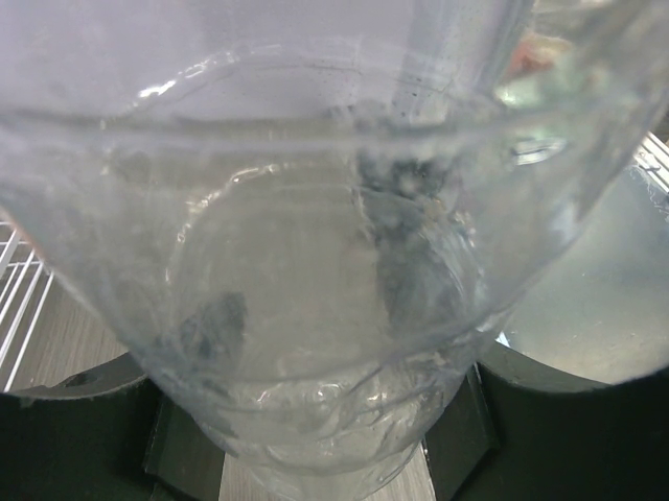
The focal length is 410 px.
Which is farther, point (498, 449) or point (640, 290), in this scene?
point (640, 290)

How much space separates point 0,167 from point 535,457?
0.270 m

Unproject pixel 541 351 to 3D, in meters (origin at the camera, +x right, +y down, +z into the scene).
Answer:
(0.234, 0.111, 0.461)

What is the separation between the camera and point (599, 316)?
49.3 centimetres

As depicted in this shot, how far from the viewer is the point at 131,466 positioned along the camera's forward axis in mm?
65

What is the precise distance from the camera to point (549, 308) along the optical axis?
0.498 m

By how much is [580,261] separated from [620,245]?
7.9cm

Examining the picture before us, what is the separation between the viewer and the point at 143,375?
0.078m

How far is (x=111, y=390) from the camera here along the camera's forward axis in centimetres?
6.4

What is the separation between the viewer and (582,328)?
483 millimetres

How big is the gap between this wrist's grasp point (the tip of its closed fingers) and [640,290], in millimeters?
546

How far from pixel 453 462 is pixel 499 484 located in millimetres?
23

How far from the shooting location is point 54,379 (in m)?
0.403

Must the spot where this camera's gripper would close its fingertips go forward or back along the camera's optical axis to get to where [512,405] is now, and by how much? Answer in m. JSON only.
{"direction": "back", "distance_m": 0.083}

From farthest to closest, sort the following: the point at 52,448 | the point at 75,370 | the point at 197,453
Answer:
the point at 75,370 > the point at 197,453 > the point at 52,448

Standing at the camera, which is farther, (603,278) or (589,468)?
(603,278)

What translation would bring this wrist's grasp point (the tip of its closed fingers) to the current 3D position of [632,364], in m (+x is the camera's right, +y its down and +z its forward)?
(0.336, 0.107, 0.304)

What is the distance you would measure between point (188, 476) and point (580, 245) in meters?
0.612

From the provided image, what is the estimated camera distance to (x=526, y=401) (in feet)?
0.202

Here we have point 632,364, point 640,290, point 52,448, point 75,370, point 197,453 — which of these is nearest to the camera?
point 52,448

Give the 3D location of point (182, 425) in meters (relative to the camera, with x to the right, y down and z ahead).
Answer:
(-0.033, 0.037, 0.088)

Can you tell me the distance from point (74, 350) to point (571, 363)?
1.758 feet

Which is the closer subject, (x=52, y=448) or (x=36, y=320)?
(x=52, y=448)

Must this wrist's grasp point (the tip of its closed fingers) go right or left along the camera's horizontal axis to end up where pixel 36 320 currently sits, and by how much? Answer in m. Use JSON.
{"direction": "left", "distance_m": 0.321}

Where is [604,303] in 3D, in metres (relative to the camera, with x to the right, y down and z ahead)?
(0.336, 0.063, 0.507)

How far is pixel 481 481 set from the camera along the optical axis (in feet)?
0.266

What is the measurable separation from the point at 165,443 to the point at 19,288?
1.664 ft
